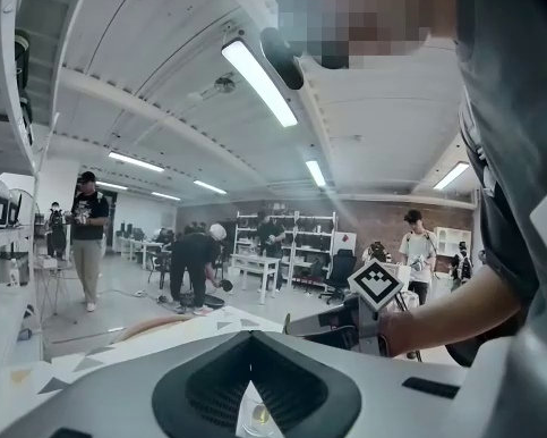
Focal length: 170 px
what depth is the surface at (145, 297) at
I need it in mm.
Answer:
2010
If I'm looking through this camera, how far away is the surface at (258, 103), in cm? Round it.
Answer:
215
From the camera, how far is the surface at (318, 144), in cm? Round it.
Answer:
305
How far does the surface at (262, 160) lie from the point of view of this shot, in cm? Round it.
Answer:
384
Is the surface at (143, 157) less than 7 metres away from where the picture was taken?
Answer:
Yes
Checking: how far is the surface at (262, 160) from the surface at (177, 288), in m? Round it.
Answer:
3.12
